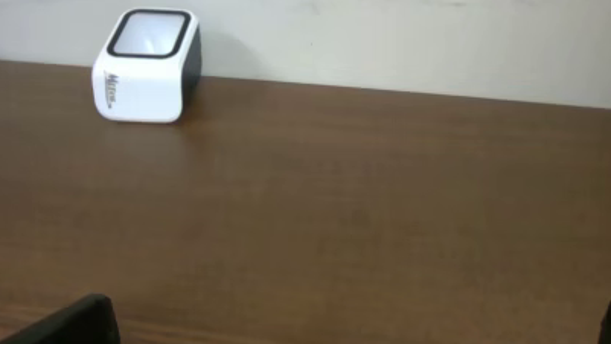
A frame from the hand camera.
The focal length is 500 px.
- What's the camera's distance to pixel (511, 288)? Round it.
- 34 cm.
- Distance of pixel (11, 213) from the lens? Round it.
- 41 cm.
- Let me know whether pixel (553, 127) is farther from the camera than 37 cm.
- Yes.
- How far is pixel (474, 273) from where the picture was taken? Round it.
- 35 cm.
